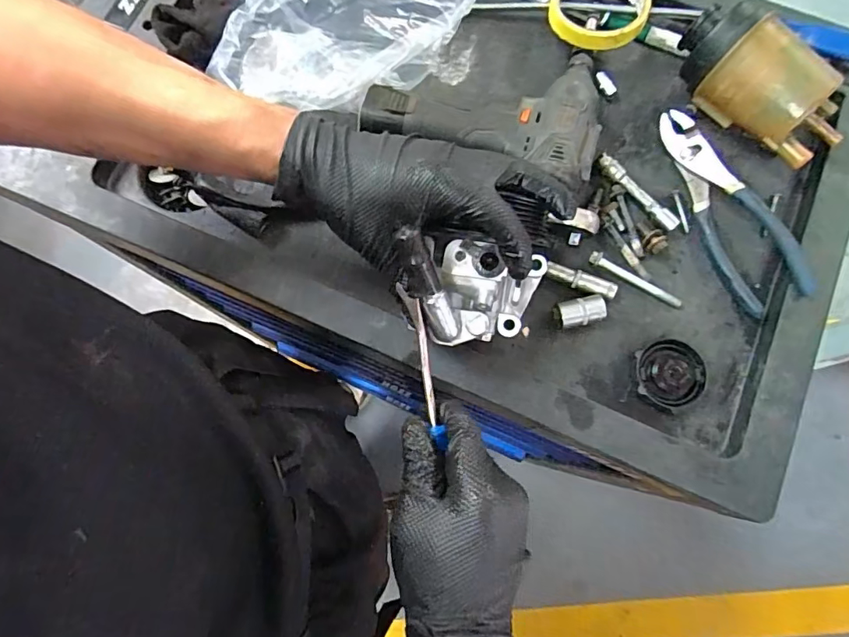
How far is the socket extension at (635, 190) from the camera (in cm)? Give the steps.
Edge pixels: (599, 157), (676, 229)
True size across the view ≈ 9.5 cm
Size in the image = √((676 - 599)² + (229 - 157)²) = 105 px
Focal length ≈ 510 px
Distance from the camera = focal length × true size / size in the image = 510 × 9.5 / 105 = 46.1 cm
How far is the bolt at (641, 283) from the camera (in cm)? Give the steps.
Edge pixels: (590, 255), (682, 303)
True size across the view ≈ 9.1 cm
Size in the image = √((682 - 590)² + (303 - 255)²) = 104 px
Distance from the camera = focal length × true size / size in the image = 510 × 9.1 / 104 = 44.6 cm
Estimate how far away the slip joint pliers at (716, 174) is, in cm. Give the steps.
Edge pixels: (660, 113), (813, 291)
True size across the view ≈ 20.9 cm
Size in the image = √((813 - 660)² + (291 - 113)²) = 235 px
Distance from the camera = focal length × true size / size in the image = 510 × 20.9 / 235 = 45.4 cm
